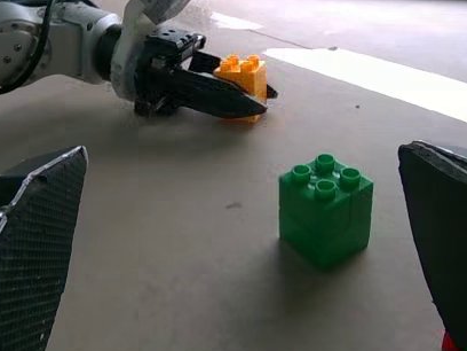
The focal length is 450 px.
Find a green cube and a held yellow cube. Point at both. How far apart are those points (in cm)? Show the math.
Green cube: at (326, 210), depth ≈ 19.3 cm
Held yellow cube: at (243, 78), depth ≈ 33.1 cm
Offset across the image ≈ 6.9 cm
Depth offset = 33.1 - 19.3 = 13.8 cm
Distance = √(offset across the image² + depth offset²) = √(6.9² + 13.8²) = 15.4 cm
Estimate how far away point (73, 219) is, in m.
0.094
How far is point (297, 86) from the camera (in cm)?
38.3
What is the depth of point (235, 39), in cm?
49.7
